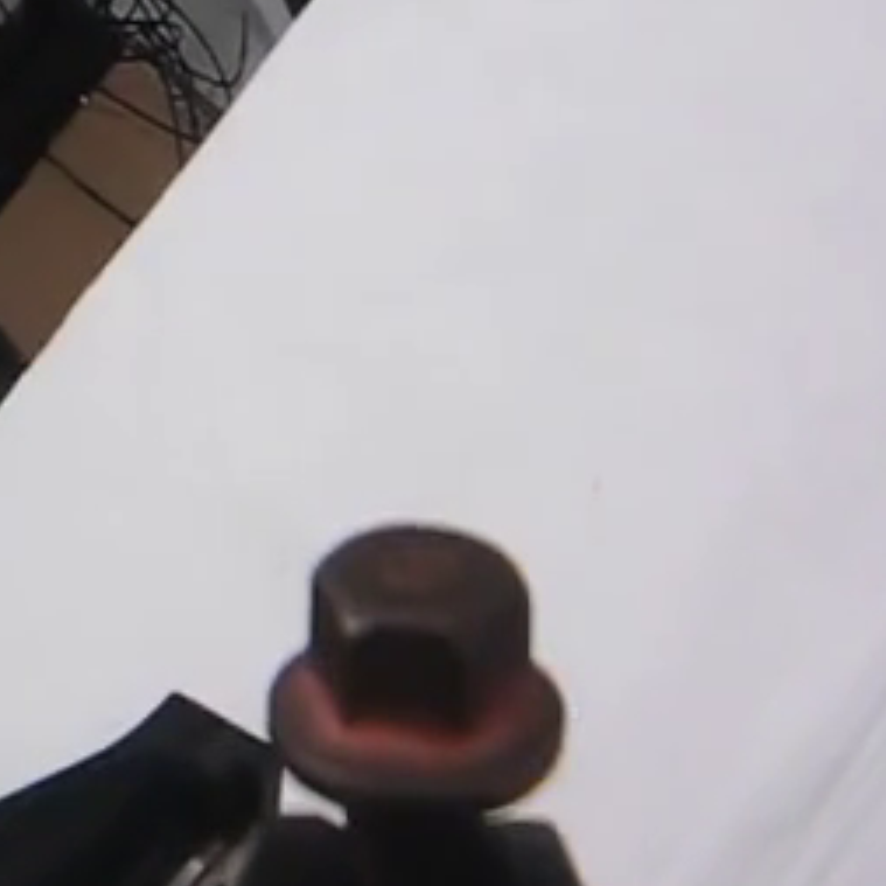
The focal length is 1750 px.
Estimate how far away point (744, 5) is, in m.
0.580
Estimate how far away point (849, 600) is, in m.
0.440
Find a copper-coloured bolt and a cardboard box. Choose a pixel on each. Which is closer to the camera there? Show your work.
Copper-coloured bolt: at (421, 698), depth ≈ 9.3 cm
Cardboard box: at (54, 236), depth ≈ 170.2 cm
Depths: 9.3 < 170.2
Closer: copper-coloured bolt
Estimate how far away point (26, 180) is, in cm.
177.9
